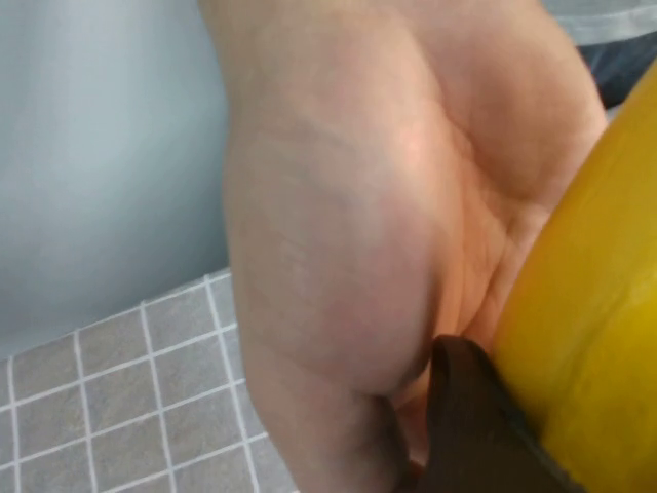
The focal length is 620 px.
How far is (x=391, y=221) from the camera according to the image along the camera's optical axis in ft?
0.328

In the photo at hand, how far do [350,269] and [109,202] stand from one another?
14.66 inches

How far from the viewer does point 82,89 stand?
374 mm

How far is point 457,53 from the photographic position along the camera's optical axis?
0.369ft

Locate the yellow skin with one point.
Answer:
(596,339)

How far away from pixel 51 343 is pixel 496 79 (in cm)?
40.7

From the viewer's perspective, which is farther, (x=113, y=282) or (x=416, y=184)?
(x=113, y=282)

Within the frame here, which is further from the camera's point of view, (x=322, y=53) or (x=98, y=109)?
(x=98, y=109)

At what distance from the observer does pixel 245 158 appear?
109mm

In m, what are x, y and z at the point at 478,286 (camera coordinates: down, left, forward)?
(0.006, -0.034, 0.137)

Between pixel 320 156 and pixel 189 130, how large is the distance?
1.128ft

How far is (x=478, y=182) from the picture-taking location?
0.131m

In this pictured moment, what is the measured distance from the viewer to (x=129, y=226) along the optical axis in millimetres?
460

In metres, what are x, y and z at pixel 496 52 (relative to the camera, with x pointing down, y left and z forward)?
(-0.037, -0.031, 0.113)

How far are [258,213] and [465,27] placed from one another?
0.162 feet

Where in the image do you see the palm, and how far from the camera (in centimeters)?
(358, 205), 9.9 centimeters

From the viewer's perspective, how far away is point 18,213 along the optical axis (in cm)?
41.1

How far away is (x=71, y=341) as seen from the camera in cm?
44.0
